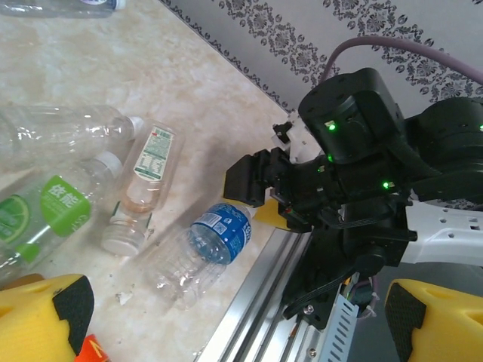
In the left-right direction, how far is the small white-capped bottle at [152, 162] from the fingers? Reply in plain English.
Just about 9.8 cm to the left.
Please report the distance between the lens and the small white-capped bottle at [152, 162]. Reply in plain English.
About 33.6 cm from the camera.
